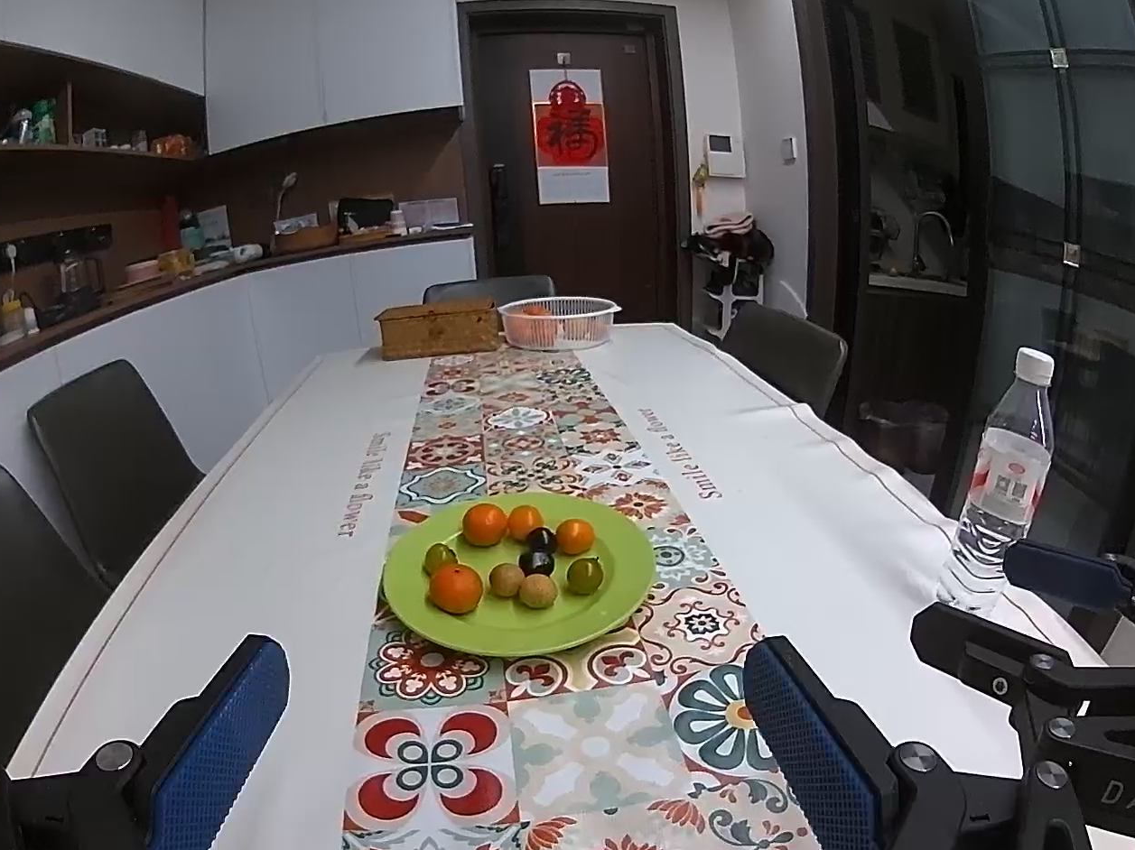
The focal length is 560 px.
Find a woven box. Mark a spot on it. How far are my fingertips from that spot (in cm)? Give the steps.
Where the fingertips would meet: at (514, 626), depth ~ 13.1 cm
Woven box: at (449, 327), depth ~ 114.3 cm
Forward = object depth - fingertip depth = 114.3 - 13.1 = 101.2 cm
Right of the fingertips ~ -14.1 cm
Down from the fingertips ~ -36.4 cm
Total distance = sqrt(forward**2 + right**2 + down**2) = sqrt(101.2**2 + (-14.1)**2 + (-36.4)**2) = 108.5 cm
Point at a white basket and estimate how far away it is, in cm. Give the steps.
Location: (574, 323)
Opposite edges: (503, 323), (610, 323)
Size in the image = 610 - 503 = 107 px
Physical size ~ 23.0 cm
Depth = focal length * physical size / size in the image = 560 * 23.0 / 107 = 120.4 cm
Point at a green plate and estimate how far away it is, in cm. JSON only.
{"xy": [504, 628], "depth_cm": 39.6}
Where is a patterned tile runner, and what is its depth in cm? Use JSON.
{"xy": [579, 845], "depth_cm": 24.4}
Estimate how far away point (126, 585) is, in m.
0.466
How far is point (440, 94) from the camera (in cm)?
165.4
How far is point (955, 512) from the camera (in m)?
1.287
